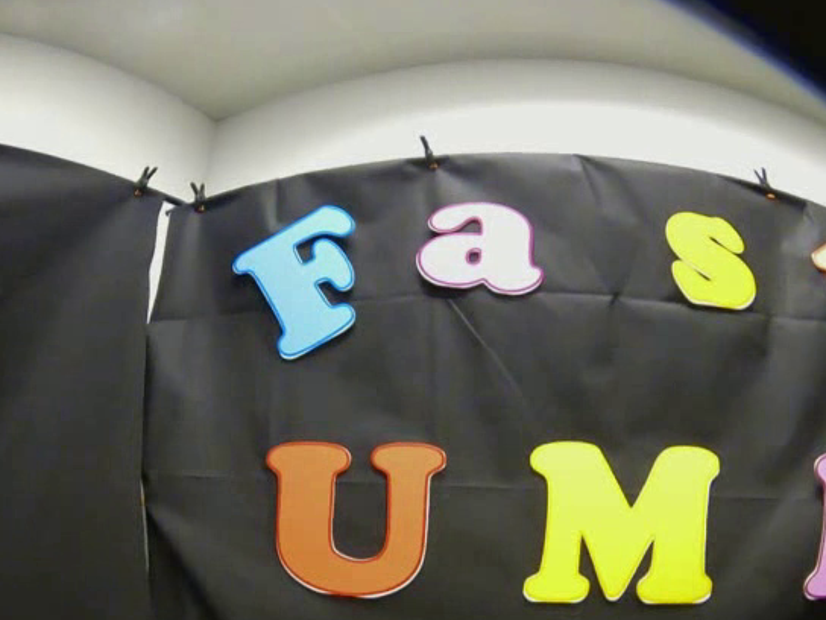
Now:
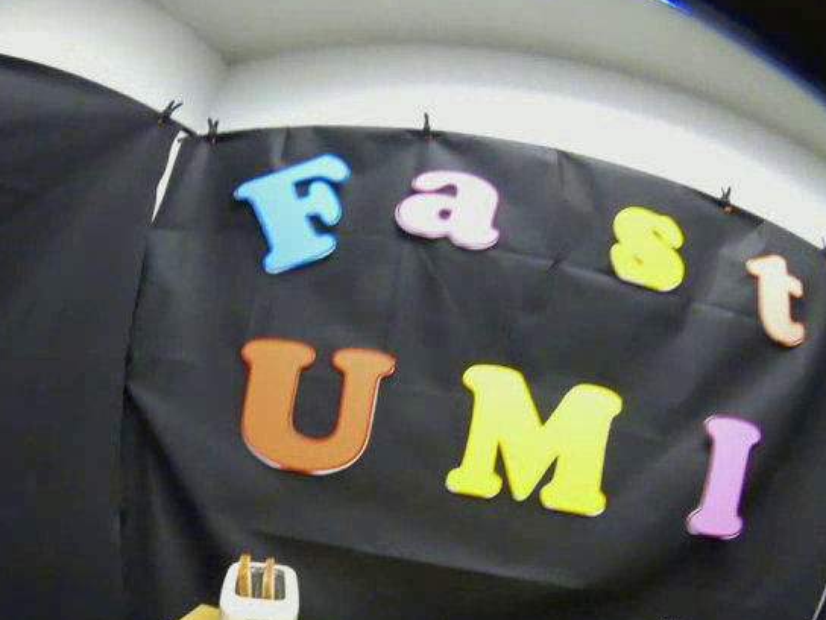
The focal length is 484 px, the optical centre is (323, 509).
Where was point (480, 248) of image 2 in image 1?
[524, 292]
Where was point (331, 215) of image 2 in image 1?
[343, 278]
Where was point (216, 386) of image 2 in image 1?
[245, 503]
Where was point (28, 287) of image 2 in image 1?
[15, 406]
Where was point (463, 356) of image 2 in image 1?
[527, 434]
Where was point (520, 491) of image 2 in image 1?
[612, 589]
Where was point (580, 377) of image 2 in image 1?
[668, 437]
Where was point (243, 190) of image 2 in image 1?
[242, 262]
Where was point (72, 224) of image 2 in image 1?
[55, 328]
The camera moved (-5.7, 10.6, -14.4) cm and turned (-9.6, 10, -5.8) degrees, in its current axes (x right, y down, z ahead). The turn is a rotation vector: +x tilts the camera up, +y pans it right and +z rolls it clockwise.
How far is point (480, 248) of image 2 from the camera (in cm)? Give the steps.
Same point in image 1: (524, 292)
Lens distortion: too large to triangulate
Depth by eye ≈ 81.1 cm
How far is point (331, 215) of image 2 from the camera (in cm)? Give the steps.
Same point in image 1: (343, 278)
Lens distortion: too large to triangulate
Depth by eye ≈ 85.0 cm
